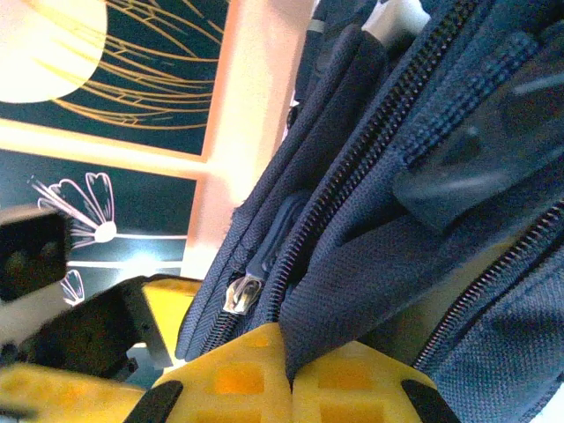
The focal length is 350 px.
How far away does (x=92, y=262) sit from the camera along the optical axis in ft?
1.95

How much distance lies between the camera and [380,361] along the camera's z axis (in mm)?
69

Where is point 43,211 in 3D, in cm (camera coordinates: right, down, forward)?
(-13.0, -0.2, 18.8)

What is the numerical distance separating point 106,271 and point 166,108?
11.84 inches

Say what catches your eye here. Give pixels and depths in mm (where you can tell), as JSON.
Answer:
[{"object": "wall panel", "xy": [115, 79], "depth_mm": 513}, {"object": "student bag", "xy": [352, 264]}]

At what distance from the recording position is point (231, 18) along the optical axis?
53.1 cm

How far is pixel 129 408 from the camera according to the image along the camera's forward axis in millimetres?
127

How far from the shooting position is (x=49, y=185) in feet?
1.75

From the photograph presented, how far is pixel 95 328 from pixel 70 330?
0.02m

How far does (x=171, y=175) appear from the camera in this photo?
0.59 metres

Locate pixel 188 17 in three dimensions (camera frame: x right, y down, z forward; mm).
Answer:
(-139, -295, 514)

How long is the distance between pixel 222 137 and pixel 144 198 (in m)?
0.17

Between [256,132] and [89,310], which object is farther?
[256,132]

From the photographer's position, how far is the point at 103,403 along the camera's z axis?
0.13 m

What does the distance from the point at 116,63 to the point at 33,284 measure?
432mm

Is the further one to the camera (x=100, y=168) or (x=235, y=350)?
(x=100, y=168)

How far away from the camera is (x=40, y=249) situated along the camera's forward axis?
18.3cm

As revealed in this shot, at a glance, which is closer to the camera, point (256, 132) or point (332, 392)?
point (332, 392)
